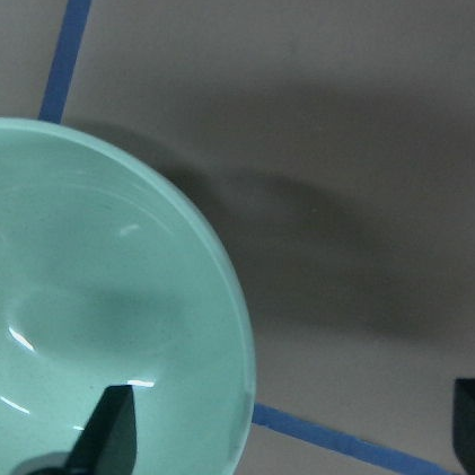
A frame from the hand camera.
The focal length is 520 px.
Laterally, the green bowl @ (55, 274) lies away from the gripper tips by 9.2 cm to the left.
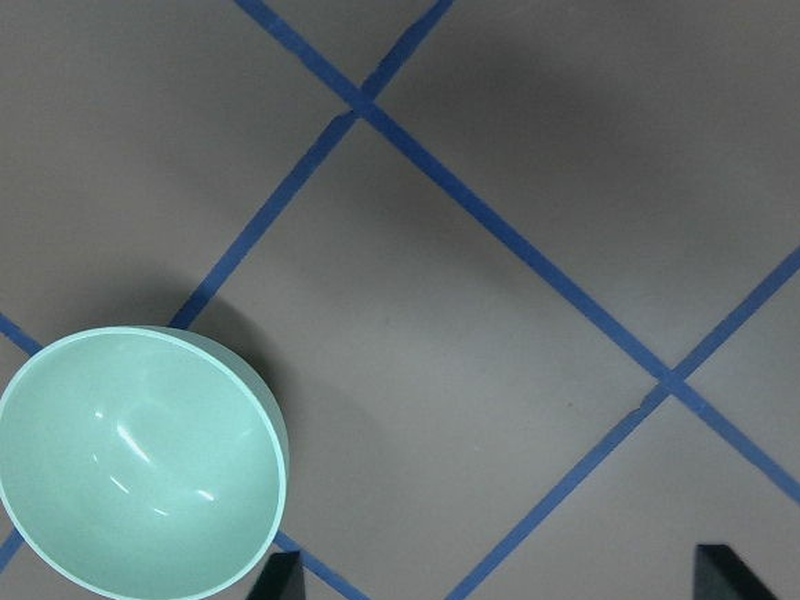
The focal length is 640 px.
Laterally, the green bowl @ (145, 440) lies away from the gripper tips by 18.9 cm to the left.
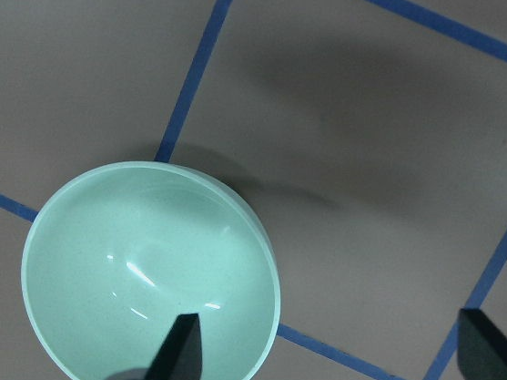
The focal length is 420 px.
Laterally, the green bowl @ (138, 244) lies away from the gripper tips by 11.8 cm to the left.
